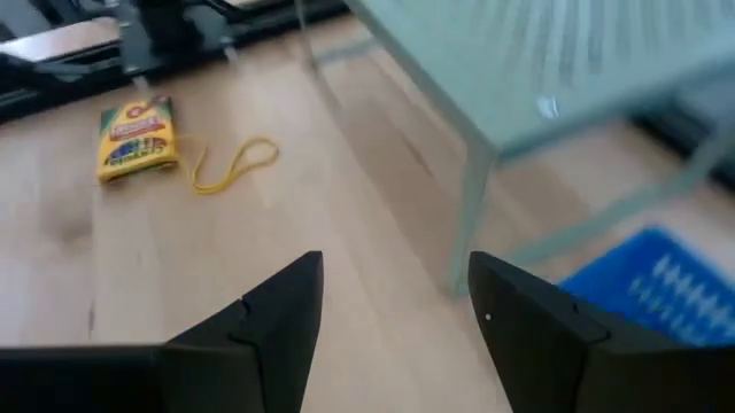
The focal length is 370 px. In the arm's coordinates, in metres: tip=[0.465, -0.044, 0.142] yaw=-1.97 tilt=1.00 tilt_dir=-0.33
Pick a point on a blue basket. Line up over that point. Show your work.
Blue basket: pixel (649, 281)
Spot straight below the gripper: (407, 380)
Offset right in the picture ≈ 0.156 m
Offset up in the picture ≈ 0.050 m
Picture right, in the arm's axes = (cos(yaw), sin(yaw)) = (cos(-1.97), sin(-1.97)) = (-0.389, -0.921)
Picture up, in the arm's axes = (-sin(yaw), cos(yaw)) = (0.921, -0.389)
Move = offset right * picture right + offset up * picture up = 0.156 * (-0.389, -0.921) + 0.050 * (0.921, -0.389) = (-0.015, -0.163) m
Target = tip + move = (0.465, -0.044) + (-0.015, -0.163) = (0.450, -0.207) m
Distance to move = sqrt((-0.015)^2 + (-0.163)^2) = 0.164 m
Lined up already (within 0.02 m)? 0.164 >= 0.02, so no
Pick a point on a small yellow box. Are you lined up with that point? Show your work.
Small yellow box: pixel (136, 127)
Spot straight below the gripper: (407, 380)
Offset right in the picture ≈ -0.259 m
Offset up in the picture ≈ 0.234 m
Picture right, in the arm's axes = (cos(yaw), sin(yaw)) = (cos(-1.97), sin(-1.97)) = (-0.389, -0.921)
Picture up, in the arm's axes = (-sin(yaw), cos(yaw)) = (0.921, -0.389)
Move = offset right * picture right + offset up * picture up = -0.259 * (-0.389, -0.921) + 0.234 * (0.921, -0.389) = (0.316, 0.148) m
Target = tip + move = (0.465, -0.044) + (0.316, 0.148) = (0.781, 0.104) m
Distance to move = sqrt(0.316^2 + 0.148^2) = 0.349 m
Lined up (within 0.02 m)? 0.349 >= 0.02, so no
